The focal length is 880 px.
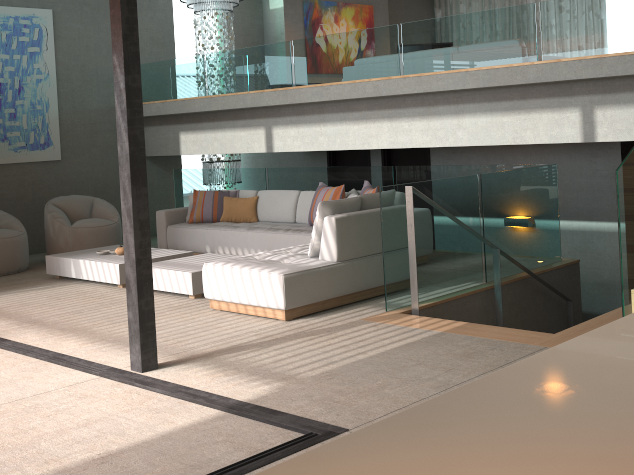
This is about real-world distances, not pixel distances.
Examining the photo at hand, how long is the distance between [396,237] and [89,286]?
359cm

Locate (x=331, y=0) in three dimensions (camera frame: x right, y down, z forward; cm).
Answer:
(25, -410, 1499)

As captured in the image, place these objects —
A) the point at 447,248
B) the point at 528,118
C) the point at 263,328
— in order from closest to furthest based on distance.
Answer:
the point at 263,328 → the point at 447,248 → the point at 528,118

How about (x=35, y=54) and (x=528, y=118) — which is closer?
(x=528, y=118)

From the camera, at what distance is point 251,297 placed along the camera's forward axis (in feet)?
23.0

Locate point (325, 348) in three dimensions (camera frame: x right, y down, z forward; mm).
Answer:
(59, 728, 5968)

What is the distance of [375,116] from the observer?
9769 mm

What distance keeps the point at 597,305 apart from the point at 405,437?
29.3 feet

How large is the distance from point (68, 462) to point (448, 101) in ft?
19.5

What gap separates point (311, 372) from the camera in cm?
541

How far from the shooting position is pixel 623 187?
5.21 m

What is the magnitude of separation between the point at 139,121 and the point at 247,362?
1666mm

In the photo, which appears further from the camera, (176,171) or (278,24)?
(278,24)

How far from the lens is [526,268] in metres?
7.99

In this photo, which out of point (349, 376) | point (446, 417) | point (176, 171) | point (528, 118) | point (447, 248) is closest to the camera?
point (446, 417)

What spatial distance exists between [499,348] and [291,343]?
4.65ft

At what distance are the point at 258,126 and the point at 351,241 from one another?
4285 millimetres

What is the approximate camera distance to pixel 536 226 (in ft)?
28.0

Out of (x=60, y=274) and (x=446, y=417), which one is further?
(x=60, y=274)

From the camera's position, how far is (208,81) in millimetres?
11636

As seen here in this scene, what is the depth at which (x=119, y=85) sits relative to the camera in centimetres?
547

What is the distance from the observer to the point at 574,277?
29.1ft

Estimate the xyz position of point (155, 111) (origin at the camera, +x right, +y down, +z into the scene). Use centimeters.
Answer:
(-224, -175, 1221)
